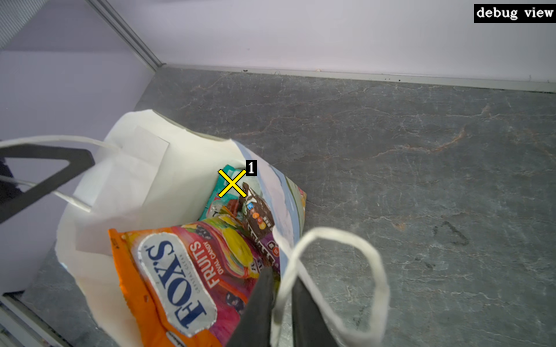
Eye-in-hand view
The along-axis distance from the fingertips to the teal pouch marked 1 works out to 16.5 cm.
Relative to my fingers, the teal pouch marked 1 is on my left.
